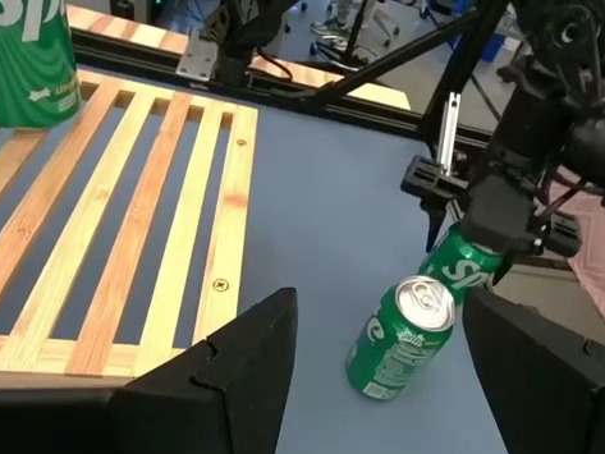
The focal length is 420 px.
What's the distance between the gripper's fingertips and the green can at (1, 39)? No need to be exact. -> 25 centimeters
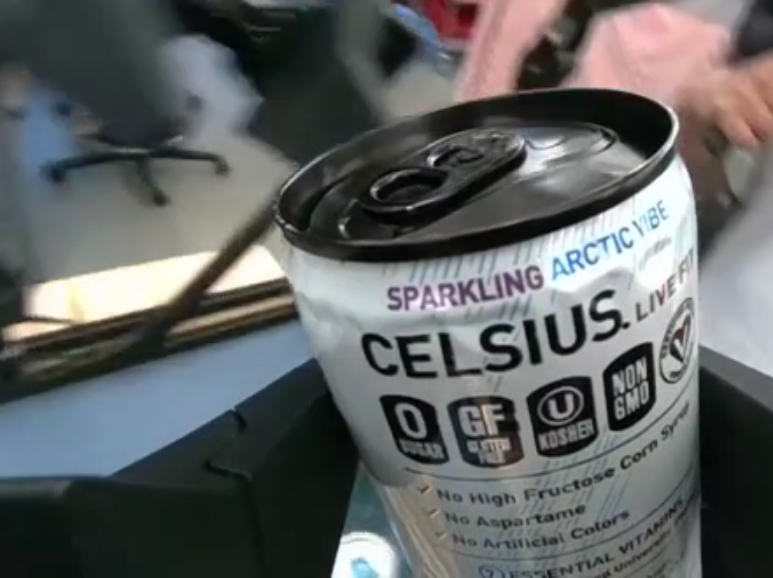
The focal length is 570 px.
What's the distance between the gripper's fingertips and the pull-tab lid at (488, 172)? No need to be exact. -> 4 centimeters
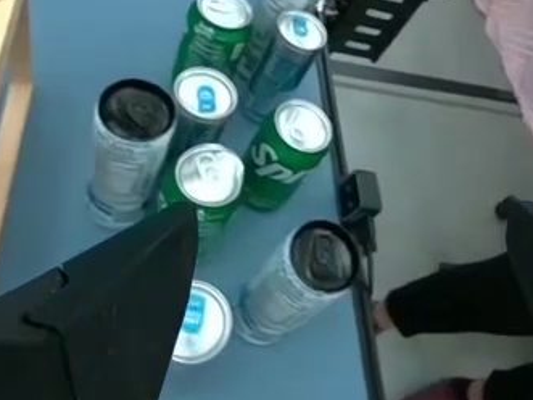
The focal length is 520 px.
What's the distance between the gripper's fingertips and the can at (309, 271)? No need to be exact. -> 27 centimeters
